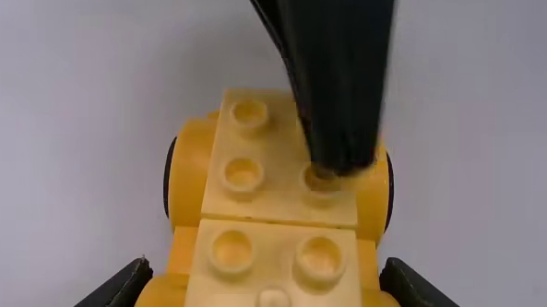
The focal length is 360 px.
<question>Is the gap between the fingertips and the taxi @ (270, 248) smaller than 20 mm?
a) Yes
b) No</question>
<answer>b) No</answer>
